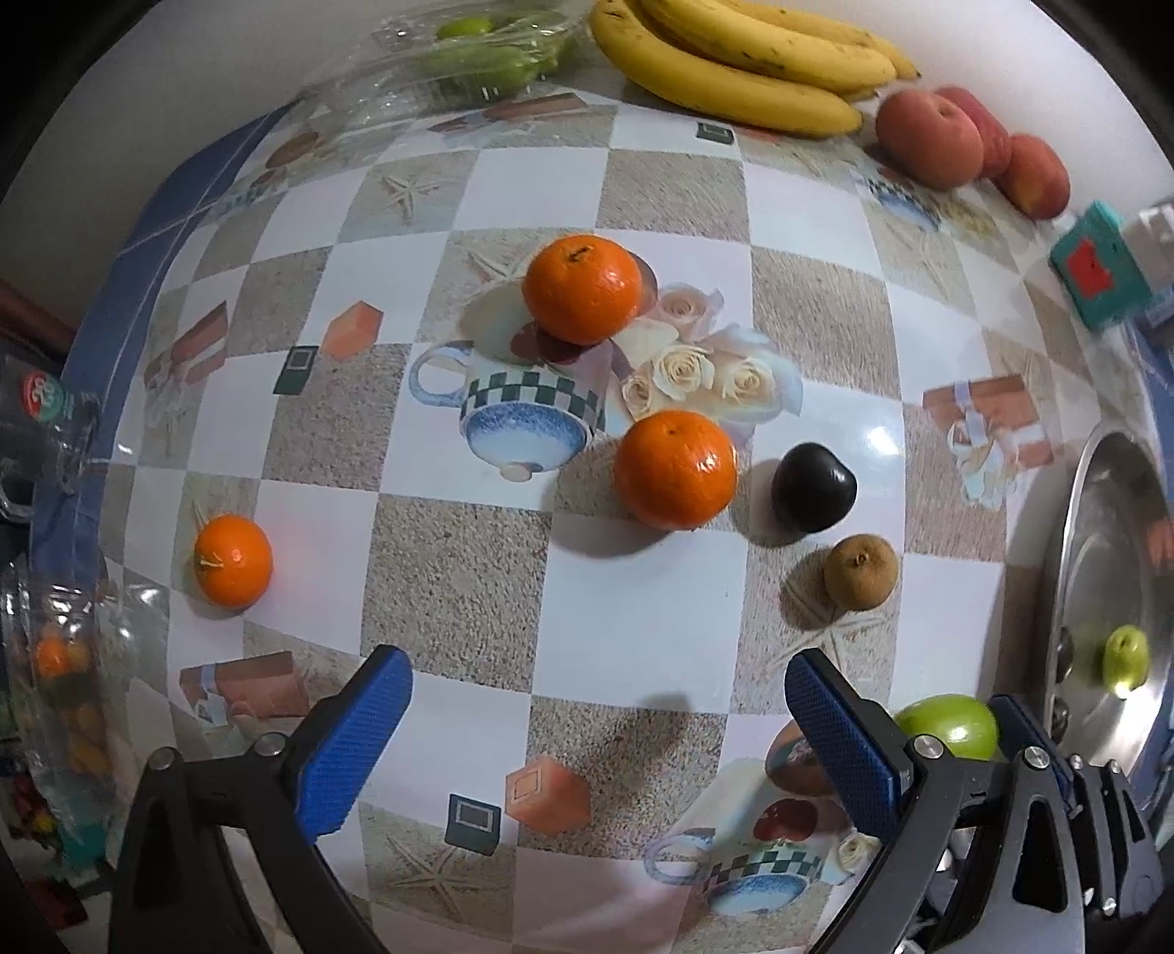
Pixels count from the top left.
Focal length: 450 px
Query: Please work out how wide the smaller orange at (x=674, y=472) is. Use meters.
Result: 0.035 meters.
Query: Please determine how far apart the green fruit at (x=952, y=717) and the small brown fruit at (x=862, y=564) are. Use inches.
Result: 2.7 inches.
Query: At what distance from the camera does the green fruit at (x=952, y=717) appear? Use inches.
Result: 4.2 inches.
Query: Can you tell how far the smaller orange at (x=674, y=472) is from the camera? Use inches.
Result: 4.7 inches.
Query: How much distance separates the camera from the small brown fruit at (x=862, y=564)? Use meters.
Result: 0.121 meters.
